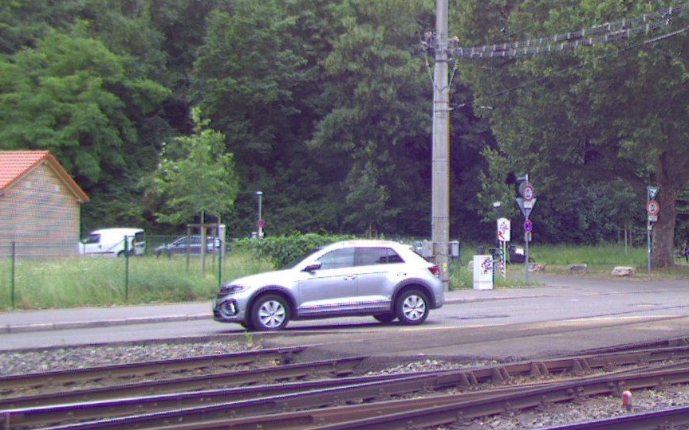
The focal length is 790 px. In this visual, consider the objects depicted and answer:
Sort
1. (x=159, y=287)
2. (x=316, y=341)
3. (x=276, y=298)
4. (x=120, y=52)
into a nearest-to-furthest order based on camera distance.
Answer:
(x=316, y=341) < (x=276, y=298) < (x=159, y=287) < (x=120, y=52)

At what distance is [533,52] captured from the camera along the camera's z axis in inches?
1274

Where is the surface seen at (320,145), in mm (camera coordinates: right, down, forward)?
(-1419, -4571, 54861)

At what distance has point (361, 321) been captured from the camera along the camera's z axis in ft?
47.7

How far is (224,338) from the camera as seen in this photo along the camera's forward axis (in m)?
12.4

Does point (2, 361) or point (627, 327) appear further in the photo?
point (627, 327)

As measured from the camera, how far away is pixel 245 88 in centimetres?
5222

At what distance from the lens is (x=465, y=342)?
1079 cm

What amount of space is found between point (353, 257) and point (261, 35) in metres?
42.6

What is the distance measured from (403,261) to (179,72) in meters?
49.4

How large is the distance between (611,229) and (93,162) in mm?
35873

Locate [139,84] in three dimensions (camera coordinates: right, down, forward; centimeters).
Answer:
(-1302, -816, 5491)

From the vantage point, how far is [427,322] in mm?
13947

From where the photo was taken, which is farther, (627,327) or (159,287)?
(159,287)

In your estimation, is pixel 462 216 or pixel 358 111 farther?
pixel 462 216

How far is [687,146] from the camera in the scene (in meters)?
33.9

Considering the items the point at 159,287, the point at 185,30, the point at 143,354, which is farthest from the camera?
the point at 185,30

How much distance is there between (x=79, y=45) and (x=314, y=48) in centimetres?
1475

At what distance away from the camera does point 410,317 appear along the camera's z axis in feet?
49.6

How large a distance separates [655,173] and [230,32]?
29367 millimetres

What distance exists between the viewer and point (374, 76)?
5149cm

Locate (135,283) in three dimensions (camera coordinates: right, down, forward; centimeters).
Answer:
(-551, 177, 2281)

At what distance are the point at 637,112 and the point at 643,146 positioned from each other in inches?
164
